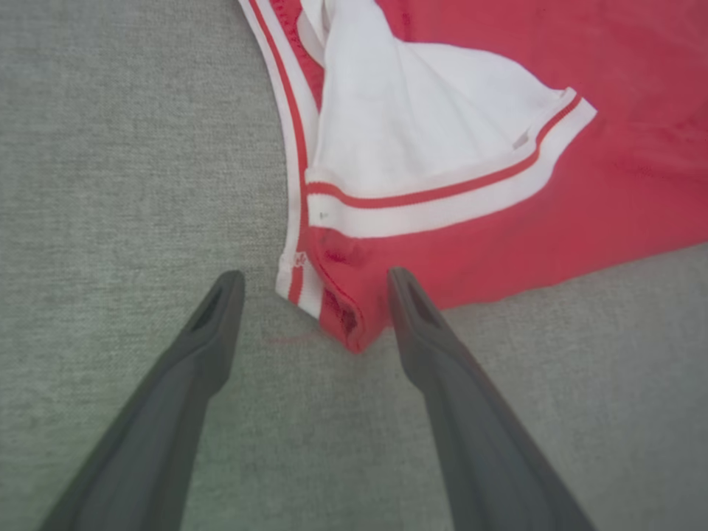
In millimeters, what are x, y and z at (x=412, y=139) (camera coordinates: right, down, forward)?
(21, -45, 129)

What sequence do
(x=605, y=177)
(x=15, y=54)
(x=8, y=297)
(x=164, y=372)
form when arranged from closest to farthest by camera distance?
(x=164, y=372), (x=8, y=297), (x=15, y=54), (x=605, y=177)

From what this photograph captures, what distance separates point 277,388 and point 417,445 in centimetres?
5.2

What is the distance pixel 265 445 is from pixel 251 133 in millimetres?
111

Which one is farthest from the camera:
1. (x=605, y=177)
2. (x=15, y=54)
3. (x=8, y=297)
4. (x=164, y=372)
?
(x=605, y=177)

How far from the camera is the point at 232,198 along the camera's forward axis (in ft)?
0.42

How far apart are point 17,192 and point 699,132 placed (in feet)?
1.09

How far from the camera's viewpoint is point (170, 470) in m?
0.06

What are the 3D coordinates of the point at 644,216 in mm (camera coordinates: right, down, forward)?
(142, -24, 180)

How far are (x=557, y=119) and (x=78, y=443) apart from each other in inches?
8.57

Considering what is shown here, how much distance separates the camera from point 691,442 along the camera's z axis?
6.40 inches

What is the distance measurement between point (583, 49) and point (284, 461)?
0.877 feet

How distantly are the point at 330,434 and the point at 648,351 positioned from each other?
0.15 meters

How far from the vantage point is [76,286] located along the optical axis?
0.11 meters

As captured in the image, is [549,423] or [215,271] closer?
[215,271]

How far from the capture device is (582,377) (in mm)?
152

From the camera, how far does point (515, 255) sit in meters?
0.15

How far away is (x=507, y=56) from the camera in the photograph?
0.19 metres

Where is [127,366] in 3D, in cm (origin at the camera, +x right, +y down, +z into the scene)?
(-6.8, 3.0, 10.6)

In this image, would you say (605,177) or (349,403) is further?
(605,177)

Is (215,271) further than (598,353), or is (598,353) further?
(598,353)

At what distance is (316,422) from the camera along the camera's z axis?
0.12 meters

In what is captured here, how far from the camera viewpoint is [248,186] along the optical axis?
130 millimetres
